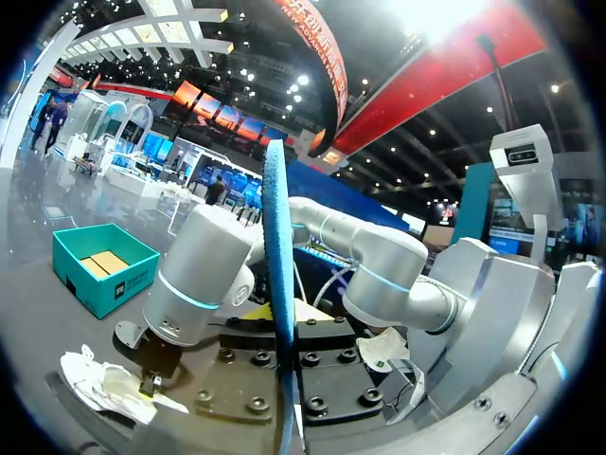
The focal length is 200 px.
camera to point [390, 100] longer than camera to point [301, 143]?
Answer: no
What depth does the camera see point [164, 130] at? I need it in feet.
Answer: approximately 17.5 feet
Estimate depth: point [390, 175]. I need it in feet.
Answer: approximately 24.9 feet
